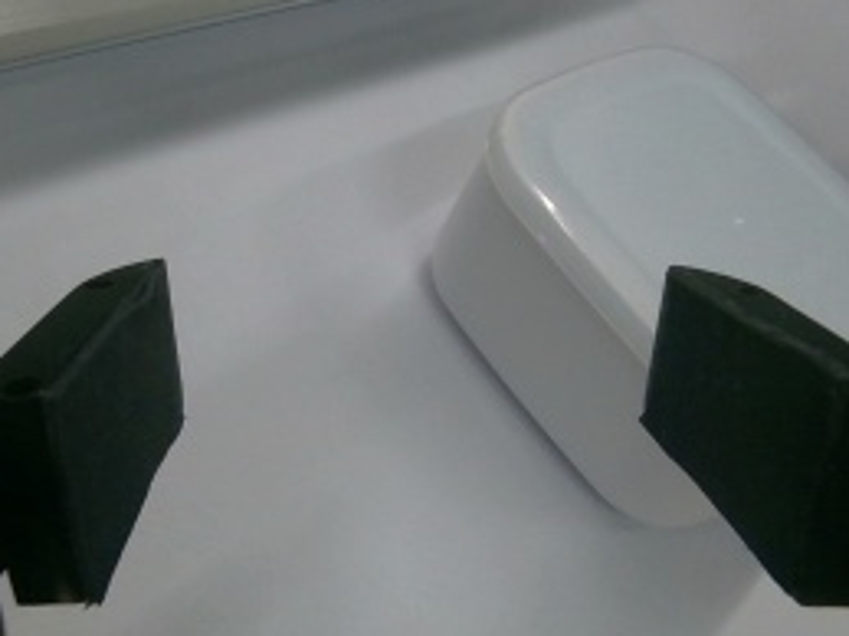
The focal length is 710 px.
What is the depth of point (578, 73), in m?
0.200
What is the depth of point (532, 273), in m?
0.185
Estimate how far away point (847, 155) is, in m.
0.360
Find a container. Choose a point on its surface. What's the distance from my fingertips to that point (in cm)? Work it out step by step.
Where the fingertips would meet: at (398, 297), depth ≈ 10.8 cm
Container: at (644, 175), depth ≈ 18.8 cm
Forward = object depth − fingertip depth = 18.8 − 10.8 = 8.0 cm
Right of the fingertips ≈ 6.9 cm
Down from the fingertips ≈ -3.6 cm
Distance = √(forward² + right² + down²) = √(8.0² + 6.9² + (-3.6)²) = 11.2 cm
